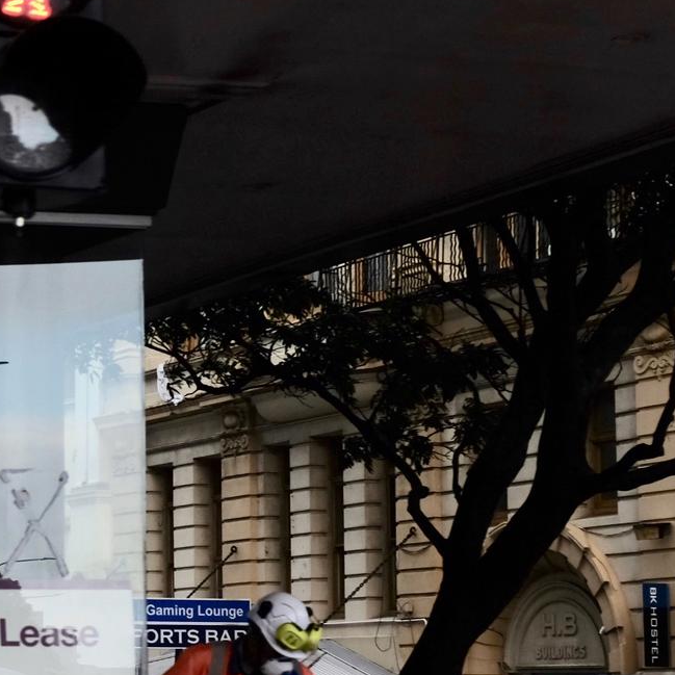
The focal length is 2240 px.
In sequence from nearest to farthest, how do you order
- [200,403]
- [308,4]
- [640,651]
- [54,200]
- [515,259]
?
[54,200] < [308,4] < [515,259] < [640,651] < [200,403]

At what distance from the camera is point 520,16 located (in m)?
8.70

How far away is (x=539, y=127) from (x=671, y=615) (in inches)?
733

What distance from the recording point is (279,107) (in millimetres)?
9999

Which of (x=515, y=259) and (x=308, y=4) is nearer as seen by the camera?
(x=308, y=4)

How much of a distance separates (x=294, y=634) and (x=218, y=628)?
6.83m

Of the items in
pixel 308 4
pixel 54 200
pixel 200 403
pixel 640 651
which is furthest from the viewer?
pixel 200 403

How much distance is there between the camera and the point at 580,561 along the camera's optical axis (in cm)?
2936

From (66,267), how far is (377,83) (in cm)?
157

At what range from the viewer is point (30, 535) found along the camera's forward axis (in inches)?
349

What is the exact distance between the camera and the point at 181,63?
928 cm

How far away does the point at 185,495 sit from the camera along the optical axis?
38.2m

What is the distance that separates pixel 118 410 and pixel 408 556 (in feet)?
78.7

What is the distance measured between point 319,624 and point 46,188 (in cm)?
481

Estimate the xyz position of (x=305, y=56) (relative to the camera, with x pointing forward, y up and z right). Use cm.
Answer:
(922, 115, -13)

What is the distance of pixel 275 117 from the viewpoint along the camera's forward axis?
33.3ft

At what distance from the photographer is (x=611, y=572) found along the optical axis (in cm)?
2892

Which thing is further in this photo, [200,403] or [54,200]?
[200,403]

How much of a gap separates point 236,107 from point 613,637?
1984 centimetres

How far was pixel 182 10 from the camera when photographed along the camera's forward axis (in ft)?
28.2

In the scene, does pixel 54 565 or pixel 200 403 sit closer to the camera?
pixel 54 565

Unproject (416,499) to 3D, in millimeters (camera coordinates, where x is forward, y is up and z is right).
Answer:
(19261, -1396, 681)

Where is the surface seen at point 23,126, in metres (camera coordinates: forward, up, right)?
(4.14, 0.39, -0.58)
